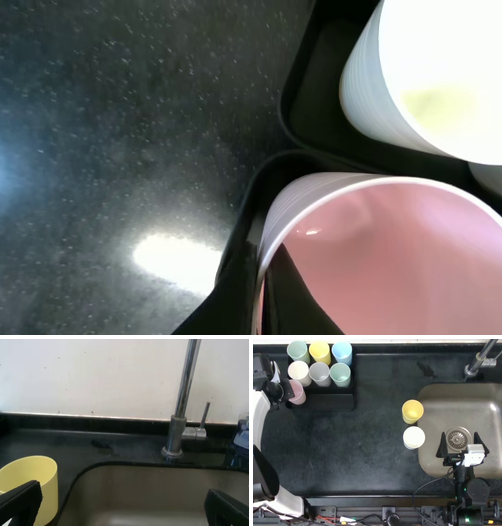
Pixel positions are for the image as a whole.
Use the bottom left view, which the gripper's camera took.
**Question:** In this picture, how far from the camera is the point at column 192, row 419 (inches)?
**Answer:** I'd estimate 20.4 in.

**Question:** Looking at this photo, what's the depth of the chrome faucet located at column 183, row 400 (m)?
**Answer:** Maybe 0.381 m.

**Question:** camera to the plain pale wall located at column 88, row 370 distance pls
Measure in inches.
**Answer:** Depth: 18.1 in.

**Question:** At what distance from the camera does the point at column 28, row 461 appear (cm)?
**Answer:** 25.9 cm.

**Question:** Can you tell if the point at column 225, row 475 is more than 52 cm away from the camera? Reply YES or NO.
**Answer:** NO

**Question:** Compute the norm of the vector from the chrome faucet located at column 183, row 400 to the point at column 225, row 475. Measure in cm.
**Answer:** They're about 20.5 cm apart.

